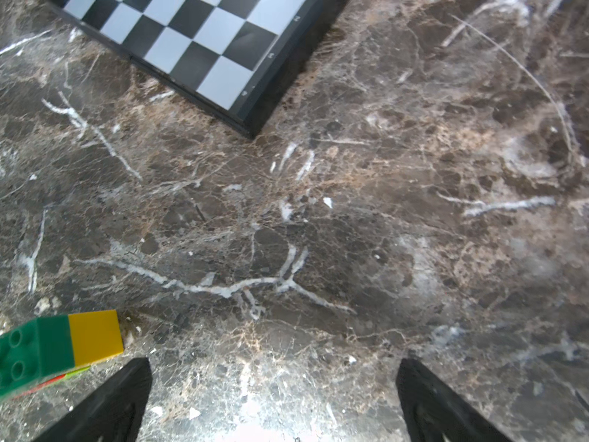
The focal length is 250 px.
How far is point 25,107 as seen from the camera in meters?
0.250

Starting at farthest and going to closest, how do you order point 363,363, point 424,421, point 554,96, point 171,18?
point 171,18 > point 554,96 > point 363,363 > point 424,421

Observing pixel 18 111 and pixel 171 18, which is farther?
pixel 18 111

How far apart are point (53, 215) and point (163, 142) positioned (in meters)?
0.125

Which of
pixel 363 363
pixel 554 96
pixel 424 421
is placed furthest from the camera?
pixel 554 96

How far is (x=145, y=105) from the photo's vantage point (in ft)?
0.740

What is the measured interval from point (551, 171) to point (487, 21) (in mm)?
111

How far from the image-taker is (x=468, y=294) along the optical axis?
15.8 centimetres

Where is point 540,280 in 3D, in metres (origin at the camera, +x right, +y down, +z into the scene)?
(0.140, 0.032, 0.155)

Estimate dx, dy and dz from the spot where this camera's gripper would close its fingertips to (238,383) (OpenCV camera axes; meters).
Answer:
(-0.030, 0.049, 0.069)

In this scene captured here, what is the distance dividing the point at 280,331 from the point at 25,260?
246 mm

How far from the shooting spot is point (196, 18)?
19.9 centimetres

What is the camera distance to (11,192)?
22.7cm

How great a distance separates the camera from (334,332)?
16.2 cm

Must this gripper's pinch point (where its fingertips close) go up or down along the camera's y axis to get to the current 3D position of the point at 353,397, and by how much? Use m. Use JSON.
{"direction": "down", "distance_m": 0.047}

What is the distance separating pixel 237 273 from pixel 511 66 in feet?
0.757

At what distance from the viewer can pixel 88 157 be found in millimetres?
223

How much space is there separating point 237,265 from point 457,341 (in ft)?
0.470

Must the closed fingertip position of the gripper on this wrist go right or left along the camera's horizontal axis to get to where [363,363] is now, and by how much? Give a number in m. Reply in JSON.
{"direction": "right", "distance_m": 0.050}

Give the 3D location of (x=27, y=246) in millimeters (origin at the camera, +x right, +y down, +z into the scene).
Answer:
(-252, 22, 211)

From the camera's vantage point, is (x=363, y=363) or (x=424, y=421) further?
(x=363, y=363)

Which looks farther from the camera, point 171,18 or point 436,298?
point 171,18

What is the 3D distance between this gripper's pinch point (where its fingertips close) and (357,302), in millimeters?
86

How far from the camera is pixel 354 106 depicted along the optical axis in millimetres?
195

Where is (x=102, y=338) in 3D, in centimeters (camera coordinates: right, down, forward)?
(-13.8, 7.8, 16.4)

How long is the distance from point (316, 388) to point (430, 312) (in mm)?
83

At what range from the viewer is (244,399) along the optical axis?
160mm
